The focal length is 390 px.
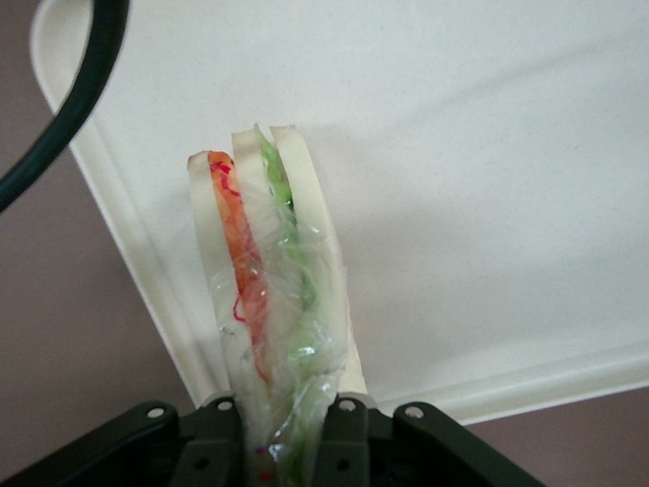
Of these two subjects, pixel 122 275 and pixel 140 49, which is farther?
pixel 122 275

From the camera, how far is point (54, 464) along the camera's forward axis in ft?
0.303

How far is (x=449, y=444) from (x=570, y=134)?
0.507ft

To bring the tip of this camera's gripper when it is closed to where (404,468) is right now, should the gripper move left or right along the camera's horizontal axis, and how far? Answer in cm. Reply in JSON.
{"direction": "right", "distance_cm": 3.3}

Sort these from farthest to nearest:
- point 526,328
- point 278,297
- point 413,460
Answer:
point 526,328 > point 278,297 > point 413,460

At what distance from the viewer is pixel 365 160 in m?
0.190

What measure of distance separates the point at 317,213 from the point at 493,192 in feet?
0.321

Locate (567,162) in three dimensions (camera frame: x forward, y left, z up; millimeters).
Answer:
(184, -113, 40)

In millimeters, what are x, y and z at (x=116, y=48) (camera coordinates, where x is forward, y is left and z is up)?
(156, 84, 80)

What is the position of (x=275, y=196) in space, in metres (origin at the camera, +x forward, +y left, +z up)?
(0.145, 0.019, 0.019)

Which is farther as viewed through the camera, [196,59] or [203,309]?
[203,309]

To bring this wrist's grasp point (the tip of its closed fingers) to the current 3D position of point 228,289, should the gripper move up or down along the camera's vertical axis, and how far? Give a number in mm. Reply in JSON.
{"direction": "up", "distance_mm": 39}

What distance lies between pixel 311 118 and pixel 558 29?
0.113 m

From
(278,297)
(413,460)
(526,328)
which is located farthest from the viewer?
(526,328)

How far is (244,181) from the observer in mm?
149

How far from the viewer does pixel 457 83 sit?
0.583 feet

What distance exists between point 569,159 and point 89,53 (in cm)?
20.8

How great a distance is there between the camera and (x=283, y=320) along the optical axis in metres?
0.122

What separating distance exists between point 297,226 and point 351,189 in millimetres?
64

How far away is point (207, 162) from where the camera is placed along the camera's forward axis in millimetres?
157

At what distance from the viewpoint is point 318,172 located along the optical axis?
0.194 meters

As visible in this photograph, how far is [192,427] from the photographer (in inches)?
4.25

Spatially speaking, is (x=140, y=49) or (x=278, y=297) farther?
(x=140, y=49)

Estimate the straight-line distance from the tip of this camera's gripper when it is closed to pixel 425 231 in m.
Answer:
0.093

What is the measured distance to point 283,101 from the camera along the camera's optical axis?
0.608 feet

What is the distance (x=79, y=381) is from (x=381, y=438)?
0.721ft

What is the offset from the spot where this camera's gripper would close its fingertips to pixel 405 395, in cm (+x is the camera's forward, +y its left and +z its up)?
(6.1, -5.7, -3.2)
